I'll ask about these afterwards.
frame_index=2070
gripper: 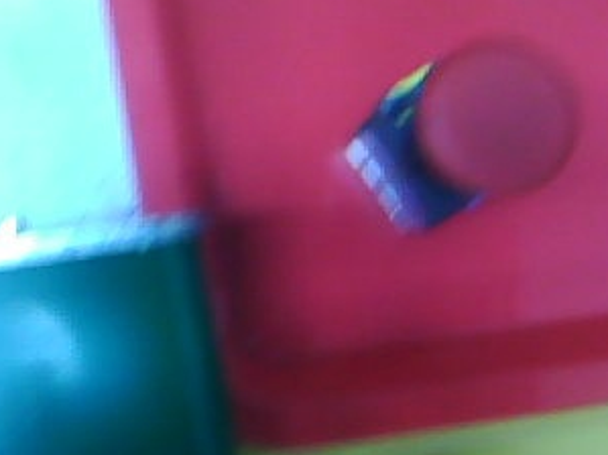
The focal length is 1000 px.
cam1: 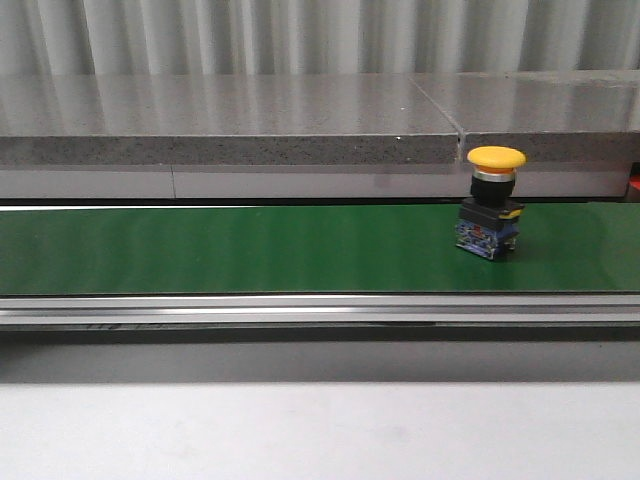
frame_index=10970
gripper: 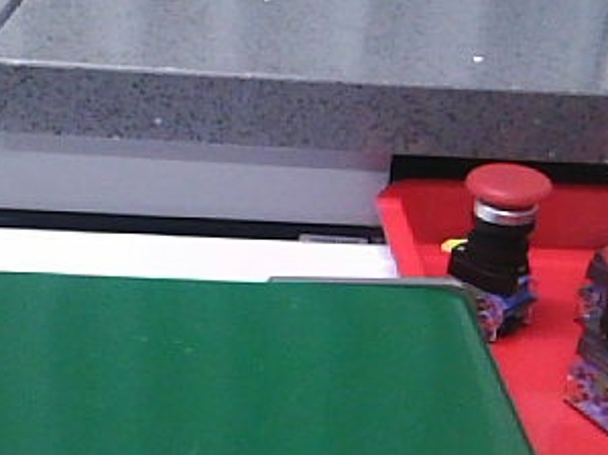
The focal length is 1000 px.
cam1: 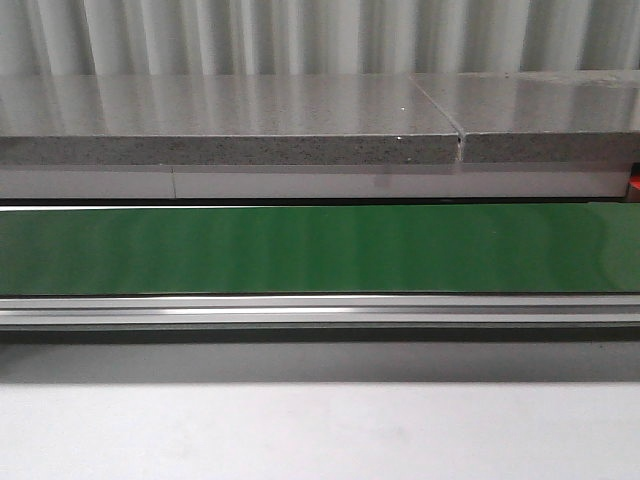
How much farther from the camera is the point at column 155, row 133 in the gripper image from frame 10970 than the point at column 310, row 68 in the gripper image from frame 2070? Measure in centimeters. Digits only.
20.8
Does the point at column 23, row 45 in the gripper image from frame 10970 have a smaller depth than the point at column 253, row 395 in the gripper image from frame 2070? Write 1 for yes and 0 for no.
0
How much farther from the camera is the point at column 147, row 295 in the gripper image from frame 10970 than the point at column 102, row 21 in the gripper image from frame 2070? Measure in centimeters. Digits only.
5.8
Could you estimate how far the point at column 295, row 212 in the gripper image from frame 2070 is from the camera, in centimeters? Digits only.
30.8
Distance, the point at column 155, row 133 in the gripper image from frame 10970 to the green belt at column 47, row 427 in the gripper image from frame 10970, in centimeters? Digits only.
25.7
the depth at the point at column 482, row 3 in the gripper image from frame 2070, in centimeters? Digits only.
32.6
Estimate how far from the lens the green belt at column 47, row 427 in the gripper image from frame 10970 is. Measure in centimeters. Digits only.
28.8
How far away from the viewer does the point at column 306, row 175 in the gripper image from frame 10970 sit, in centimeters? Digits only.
55.0
